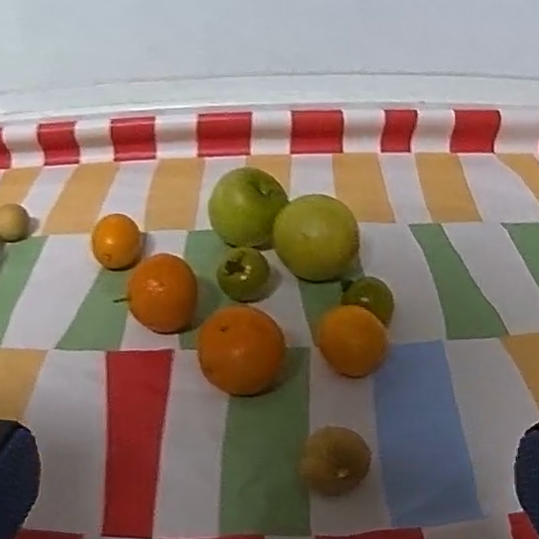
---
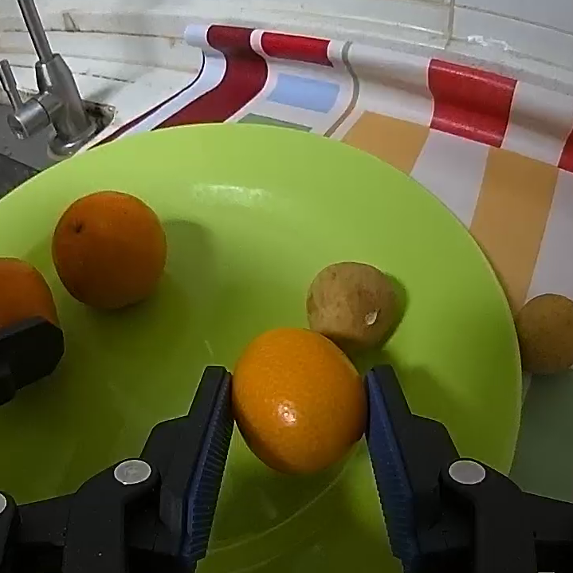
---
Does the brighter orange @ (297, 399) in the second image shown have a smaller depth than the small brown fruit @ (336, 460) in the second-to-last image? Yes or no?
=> Yes.
